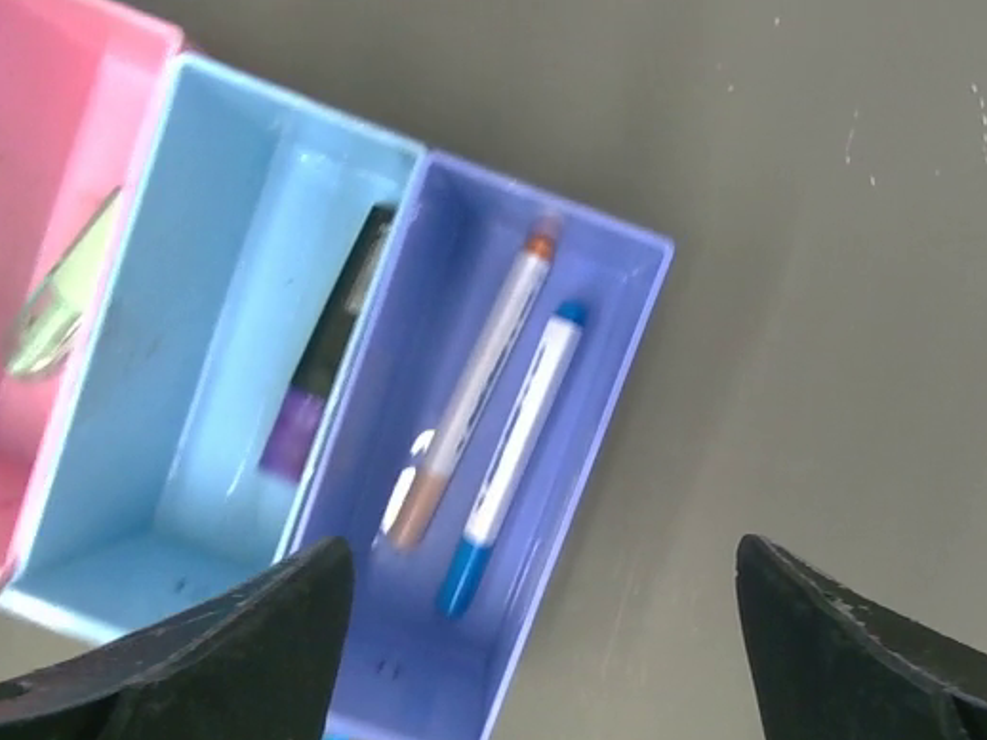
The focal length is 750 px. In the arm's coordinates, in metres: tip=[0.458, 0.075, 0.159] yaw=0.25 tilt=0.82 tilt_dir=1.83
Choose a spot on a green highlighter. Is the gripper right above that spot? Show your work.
Green highlighter: pixel (52, 315)
Where the gripper would land: (551, 493)
Error right in the picture: about -0.185 m
Error up in the picture: about 0.062 m
Picture right, in the arm's axes = (cos(yaw), sin(yaw)) = (cos(0.25), sin(0.25)) = (0.969, 0.247)
Picture up, in the arm's axes = (-sin(yaw), cos(yaw)) = (-0.247, 0.969)
Move = error right * picture right + error up * picture up = -0.185 * (0.969, 0.247) + 0.062 * (-0.247, 0.969) = (-0.195, 0.014) m
New position = tip + move = (0.458, 0.075) + (-0.195, 0.014) = (0.263, 0.089) m
Length of the move = sqrt((-0.195)^2 + 0.014^2) = 0.196 m
Lined up (within 0.02 m)? 0.196 >= 0.02, so no
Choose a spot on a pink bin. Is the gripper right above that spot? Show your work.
Pink bin: pixel (60, 67)
Where the gripper would land: (551, 493)
Error right in the picture: about -0.173 m
Error up in the picture: about 0.146 m
Picture right, in the arm's axes = (cos(yaw), sin(yaw)) = (cos(0.25), sin(0.25)) = (0.969, 0.247)
Picture up, in the arm's axes = (-sin(yaw), cos(yaw)) = (-0.247, 0.969)
Move = error right * picture right + error up * picture up = -0.173 * (0.969, 0.247) + 0.146 * (-0.247, 0.969) = (-0.204, 0.099) m
New position = tip + move = (0.458, 0.075) + (-0.204, 0.099) = (0.254, 0.174) m
Length of the move = sqrt((-0.204)^2 + 0.099^2) = 0.227 m
Lined up (within 0.02 m)? 0.227 >= 0.02, so no
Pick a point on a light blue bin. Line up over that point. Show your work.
Light blue bin: pixel (162, 512)
Where the gripper would land: (551, 493)
Error right in the picture: about -0.151 m
Error up in the picture: about -0.012 m
Picture right, in the arm's axes = (cos(yaw), sin(yaw)) = (cos(0.25), sin(0.25)) = (0.969, 0.247)
Picture up, in the arm's axes = (-sin(yaw), cos(yaw)) = (-0.247, 0.969)
Move = error right * picture right + error up * picture up = -0.151 * (0.969, 0.247) + (-0.012) * (-0.247, 0.969) = (-0.143, -0.049) m
New position = tip + move = (0.458, 0.075) + (-0.143, -0.049) = (0.315, 0.026) m
Length of the move = sqrt((-0.143)^2 + (-0.049)^2) = 0.151 m
Lined up to begin with (within 0.02 m)? 0.151 >= 0.02, so no
